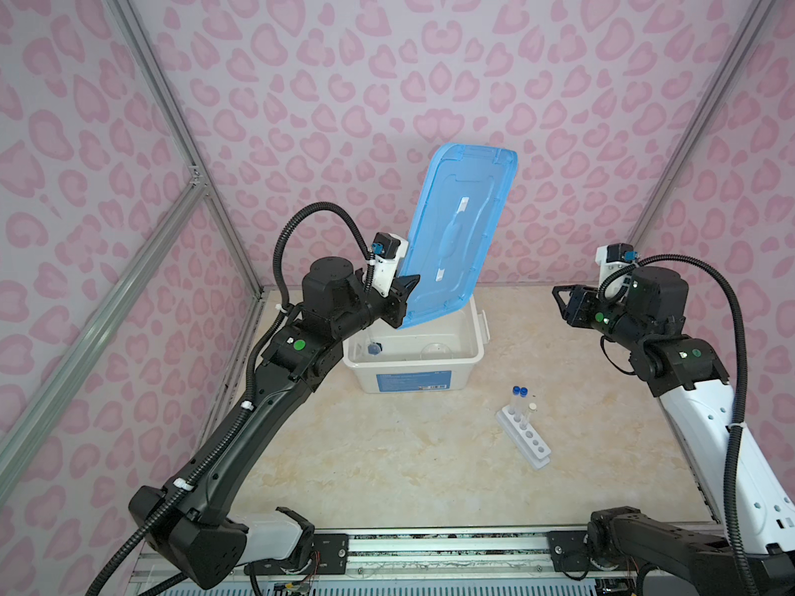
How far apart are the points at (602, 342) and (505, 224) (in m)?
0.57
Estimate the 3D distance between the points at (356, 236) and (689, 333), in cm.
89.4
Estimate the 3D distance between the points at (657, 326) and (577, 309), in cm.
12.7
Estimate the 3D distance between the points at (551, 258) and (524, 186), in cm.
27.3
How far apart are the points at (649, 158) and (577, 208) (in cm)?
19.9
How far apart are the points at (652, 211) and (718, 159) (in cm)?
19.9
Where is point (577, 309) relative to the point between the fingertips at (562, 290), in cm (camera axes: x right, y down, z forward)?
-1.6, 3.9, -10.1
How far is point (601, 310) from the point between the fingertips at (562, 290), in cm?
12.2
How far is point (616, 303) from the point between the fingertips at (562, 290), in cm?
12.9
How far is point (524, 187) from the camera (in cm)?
101.0
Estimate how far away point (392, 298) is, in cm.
57.5
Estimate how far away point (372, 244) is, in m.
0.53
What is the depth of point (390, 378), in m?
0.90
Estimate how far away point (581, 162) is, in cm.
95.6
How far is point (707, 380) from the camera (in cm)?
45.6
